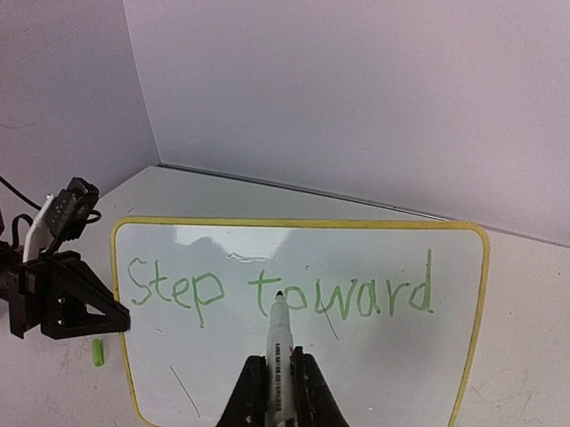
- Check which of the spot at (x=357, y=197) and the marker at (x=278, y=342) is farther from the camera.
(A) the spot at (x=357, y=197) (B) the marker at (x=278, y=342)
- A
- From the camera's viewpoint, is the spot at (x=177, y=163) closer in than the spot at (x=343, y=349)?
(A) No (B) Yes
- A
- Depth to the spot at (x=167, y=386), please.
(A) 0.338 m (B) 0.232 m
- B
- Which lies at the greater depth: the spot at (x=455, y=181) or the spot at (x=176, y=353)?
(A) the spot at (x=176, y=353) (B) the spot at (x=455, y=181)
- B
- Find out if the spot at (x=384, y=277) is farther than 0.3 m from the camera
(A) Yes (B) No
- B
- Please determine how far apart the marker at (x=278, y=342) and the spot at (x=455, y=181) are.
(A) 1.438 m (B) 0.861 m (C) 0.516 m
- C
